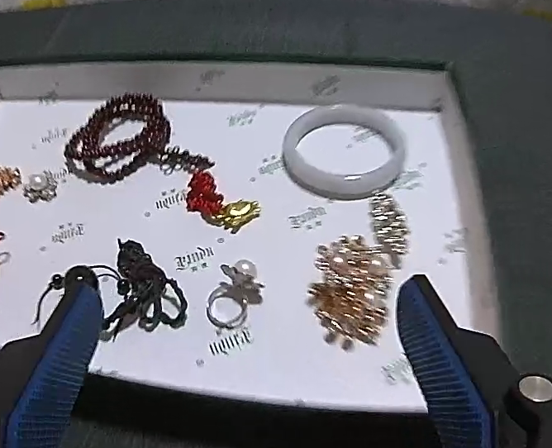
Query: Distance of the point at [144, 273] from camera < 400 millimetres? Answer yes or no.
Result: yes
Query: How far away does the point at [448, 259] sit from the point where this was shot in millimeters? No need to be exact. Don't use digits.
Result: two hundred thirty-two millimetres
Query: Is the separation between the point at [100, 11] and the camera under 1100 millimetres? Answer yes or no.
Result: yes
